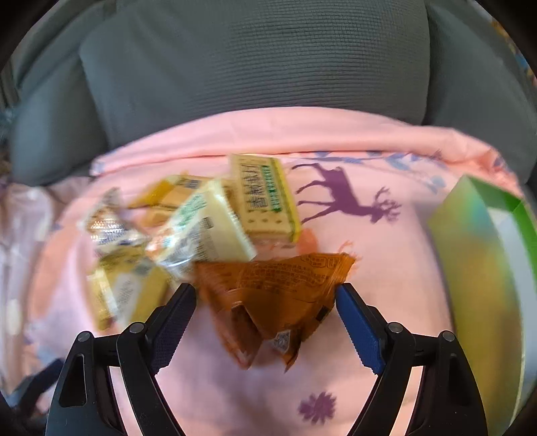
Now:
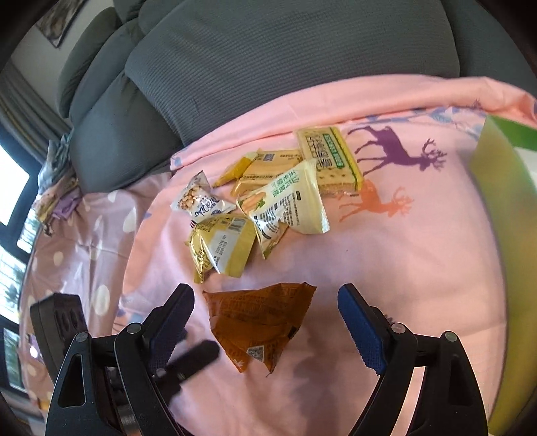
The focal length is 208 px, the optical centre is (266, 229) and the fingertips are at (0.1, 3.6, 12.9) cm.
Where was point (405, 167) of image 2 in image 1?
[354, 218]
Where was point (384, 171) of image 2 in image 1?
[329, 220]
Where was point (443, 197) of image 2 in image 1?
[394, 256]
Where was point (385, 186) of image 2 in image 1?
[328, 239]
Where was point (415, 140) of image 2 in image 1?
[368, 186]
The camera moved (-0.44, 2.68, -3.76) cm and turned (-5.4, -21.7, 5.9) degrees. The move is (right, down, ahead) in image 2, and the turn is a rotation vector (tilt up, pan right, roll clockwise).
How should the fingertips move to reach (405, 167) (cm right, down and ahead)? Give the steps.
Same point in image 1: (354, 218)
Lens distortion: too large to triangulate
Estimated depth ≈ 17.3 cm
Right of the camera ≈ 14.3 cm
Down from the camera ≈ -6.3 cm
From the fingertips = (right, down, depth) − fingertips = (14.3, -6.3, 17.3) − (0.1, 3.6, 12.9) = (14.2, -9.9, 4.4) cm
Is that point where the fingertips would close? no
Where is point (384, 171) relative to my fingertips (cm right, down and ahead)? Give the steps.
Same point in image 1: (329, 220)
Lens distortion: too large to triangulate
Estimated depth ≈ 18.2 cm
Right of the camera ≈ 12.1 cm
Down from the camera ≈ -5.9 cm
From the fingertips = (right, down, depth) − fingertips = (12.1, -5.9, 18.2) − (0.1, 3.6, 12.9) = (12.0, -9.5, 5.3) cm
Is that point where the fingertips would close? no
